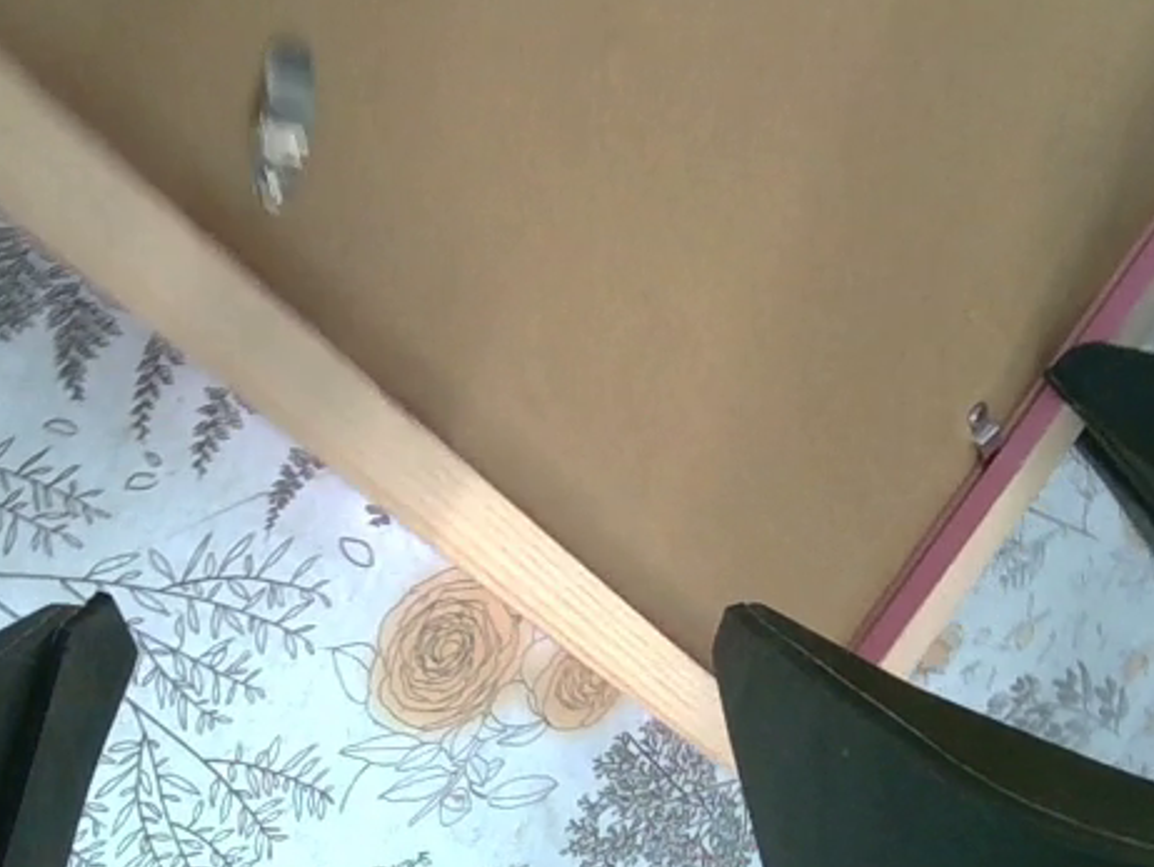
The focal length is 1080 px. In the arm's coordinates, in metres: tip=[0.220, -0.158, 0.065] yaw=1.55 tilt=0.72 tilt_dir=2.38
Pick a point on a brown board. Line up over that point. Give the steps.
Brown board: pixel (768, 121)
Where the gripper would land: (254, 484)
Gap right in the image ≈ 0.108 m
Gap up in the image ≈ 0.061 m
Image right, in the arm's axes = (cos(yaw), sin(yaw)) = (cos(1.55), sin(1.55)) = (0.021, 1.000)
Image up, in the arm's axes = (-sin(yaw), cos(yaw)) = (-1.000, 0.021)
Move = gap right * image right + gap up * image up = 0.108 * (0.021, 1.000) + 0.061 * (-1.000, 0.021) = (-0.059, 0.109) m
Goal = tip + move = (0.220, -0.158) + (-0.059, 0.109) = (0.161, -0.049) m
Length of the move = sqrt((-0.059)^2 + 0.109^2) = 0.124 m
Lined up before the move (within 0.02 m)? 0.124 >= 0.02, so no
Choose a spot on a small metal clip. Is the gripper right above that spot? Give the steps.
Small metal clip: pixel (290, 66)
Where the gripper would land: (254, 484)
Gap right in the image ≈ 0.006 m
Gap up in the image ≈ 0.070 m
Image right, in the arm's axes = (cos(yaw), sin(yaw)) = (cos(1.55), sin(1.55)) = (0.021, 1.000)
Image up, in the arm's axes = (-sin(yaw), cos(yaw)) = (-1.000, 0.021)
Move = gap right * image right + gap up * image up = 0.006 * (0.021, 1.000) + 0.070 * (-1.000, 0.021) = (-0.070, 0.007) m
Goal = tip + move = (0.220, -0.158) + (-0.070, 0.007) = (0.150, -0.151) m
Length of the move = sqrt((-0.070)^2 + 0.007^2) = 0.070 m
Lined up (within 0.02 m)? 0.070 >= 0.02, so no
